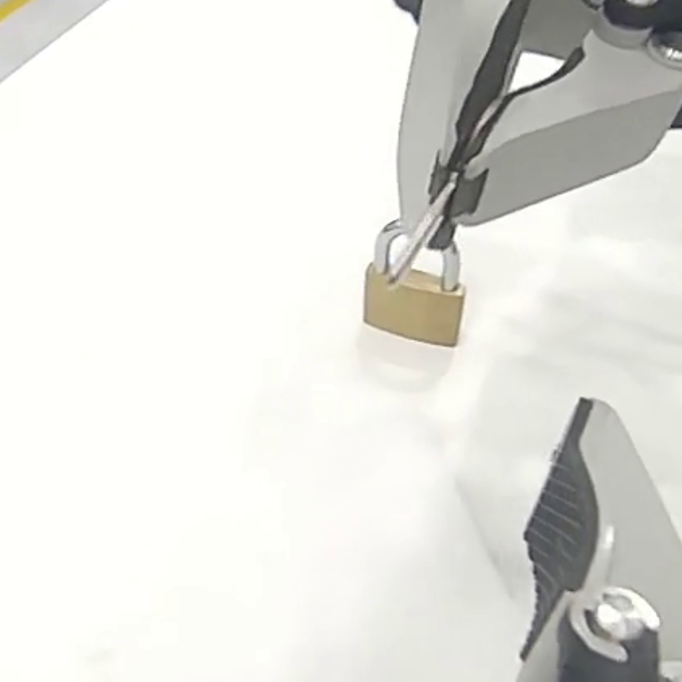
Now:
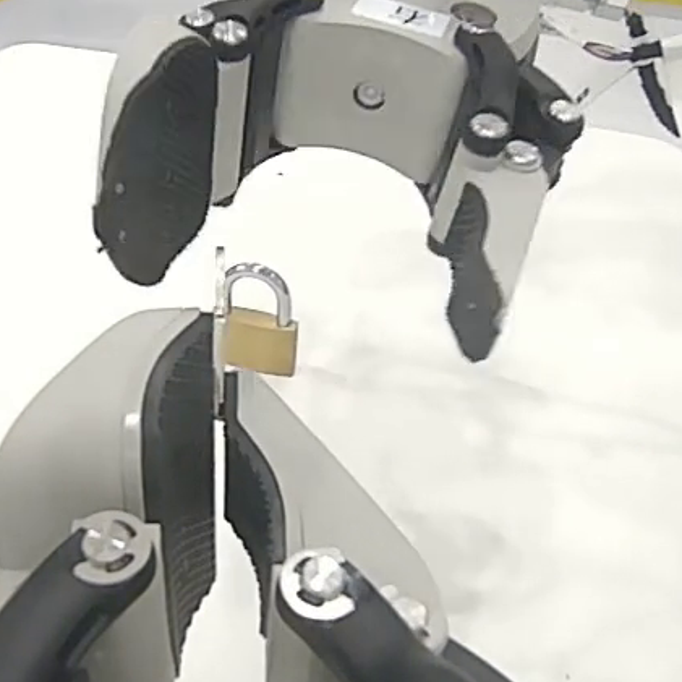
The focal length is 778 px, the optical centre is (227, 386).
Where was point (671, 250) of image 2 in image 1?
out of view
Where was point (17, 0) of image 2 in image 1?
out of view
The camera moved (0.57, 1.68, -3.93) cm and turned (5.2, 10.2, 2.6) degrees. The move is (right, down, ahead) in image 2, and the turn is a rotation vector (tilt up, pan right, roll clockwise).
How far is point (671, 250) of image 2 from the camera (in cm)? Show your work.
Same point in image 1: out of view, so can't triangulate
Estimated depth ≈ 48.8 cm
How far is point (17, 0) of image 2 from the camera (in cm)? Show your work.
Same point in image 1: out of view, so can't triangulate
Estimated depth ≈ 293.8 cm
